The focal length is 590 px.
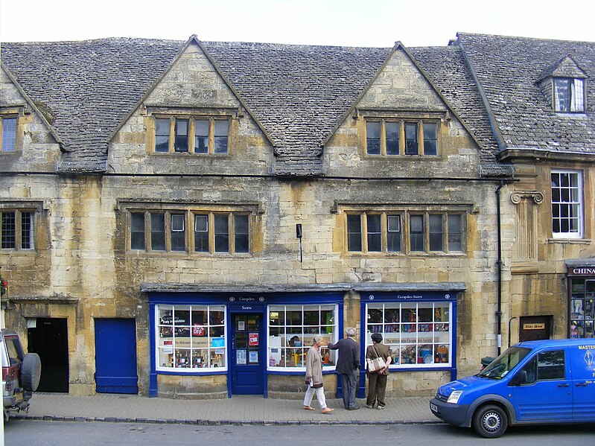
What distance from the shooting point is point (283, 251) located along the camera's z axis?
17219mm

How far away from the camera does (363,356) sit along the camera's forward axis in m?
17.3

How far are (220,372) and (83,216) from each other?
596 cm

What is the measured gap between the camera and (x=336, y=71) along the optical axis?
71.0ft

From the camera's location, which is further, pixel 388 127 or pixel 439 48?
pixel 439 48

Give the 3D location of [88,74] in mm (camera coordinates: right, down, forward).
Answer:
(-7341, -5225, 20734)

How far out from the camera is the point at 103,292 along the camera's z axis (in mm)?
16969

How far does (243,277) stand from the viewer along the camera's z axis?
56.2 feet

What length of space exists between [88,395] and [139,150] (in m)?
7.16

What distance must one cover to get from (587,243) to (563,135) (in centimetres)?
355

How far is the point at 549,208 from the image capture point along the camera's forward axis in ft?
60.5

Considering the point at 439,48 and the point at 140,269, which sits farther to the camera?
the point at 439,48

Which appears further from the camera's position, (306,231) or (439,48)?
(439,48)

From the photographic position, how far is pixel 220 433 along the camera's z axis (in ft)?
44.0

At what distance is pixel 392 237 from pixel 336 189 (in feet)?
7.35

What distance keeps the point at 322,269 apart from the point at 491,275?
5.12m

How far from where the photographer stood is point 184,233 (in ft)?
56.6

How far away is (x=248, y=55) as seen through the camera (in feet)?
73.1

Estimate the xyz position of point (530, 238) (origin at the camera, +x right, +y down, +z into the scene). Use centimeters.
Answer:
(715, 48, 1814)

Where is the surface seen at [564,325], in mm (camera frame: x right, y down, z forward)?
(8302, 3177, 18406)

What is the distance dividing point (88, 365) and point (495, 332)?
12.0 m
